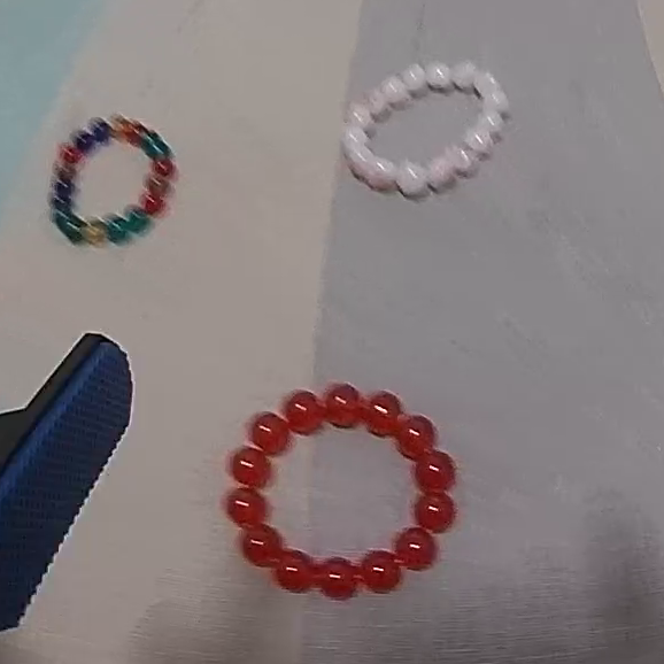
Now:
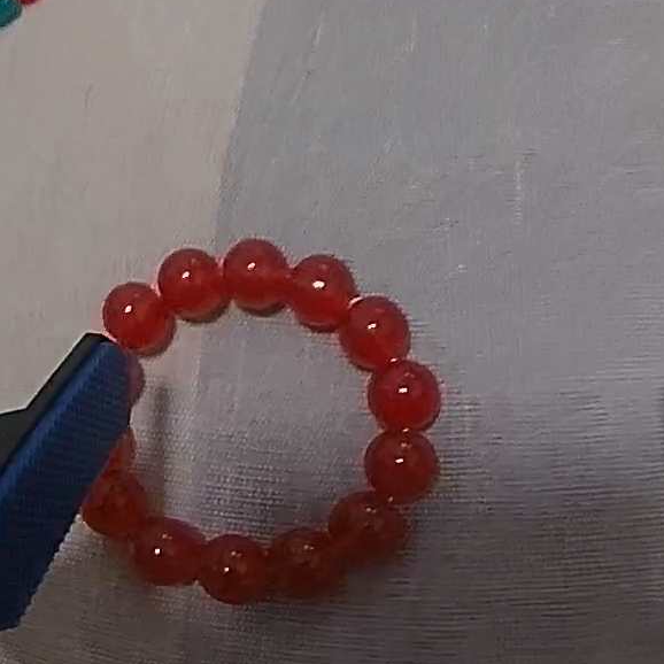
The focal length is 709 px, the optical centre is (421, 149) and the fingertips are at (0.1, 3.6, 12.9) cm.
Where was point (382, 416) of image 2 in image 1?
[423, 486]
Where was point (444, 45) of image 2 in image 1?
[451, 252]
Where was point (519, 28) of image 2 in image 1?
[501, 236]
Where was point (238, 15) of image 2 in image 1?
[312, 233]
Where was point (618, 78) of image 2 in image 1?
[569, 268]
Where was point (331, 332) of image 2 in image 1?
[389, 436]
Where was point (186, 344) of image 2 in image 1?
[299, 448]
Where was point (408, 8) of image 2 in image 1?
[428, 226]
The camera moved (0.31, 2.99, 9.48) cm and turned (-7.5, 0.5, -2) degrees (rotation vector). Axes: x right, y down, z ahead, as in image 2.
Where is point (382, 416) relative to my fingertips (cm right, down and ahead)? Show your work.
In image 1: (423, 486)
Lens distortion: too large to triangulate
Depth ≈ 12.6 cm
Right of the camera ≈ -0.7 cm
Down from the camera ≈ 5.0 cm
From the fingertips = (right, down, depth) − fingertips = (-0.7, 5.0, 12.6) − (0.1, 3.6, 12.9) = (-0.8, 1.4, -0.3) cm
Between the fingers? maybe
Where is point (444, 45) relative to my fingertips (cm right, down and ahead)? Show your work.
In image 1: (451, 252)
Lens distortion: small
Corrected for the turn = (451, 252) rotated by (7.5, -0.5, 2) degrees = (443, 159)
Shift in y = 159 − 45 = 114 px
Pixels from centre = 159 − 149 = 10 px
Depth = (focal length × move down − pixels from centre × move ahead) / shift = (709 × 2.99 − 10 × 9.48) / 114 = (2119.91 − 94.8) / 114 = 2025.11 / 114 = 17.8 cm
Right of the camera = (x − centre x) × depth / focal length = (444 − 421) × 17.8 / 709 = 0.6 cm
Down from the camera = (y − centre y) × depth / focal length = (45 − 149) × 17.8 / 709 = -2.6 cm
From the fingertips = (right, down, depth) − fingertips = (0.6, -2.6, 17.8) − (0.1, 3.6, 12.9) = (0.5, -6.2, 4.9) cm
Between the fingers? no
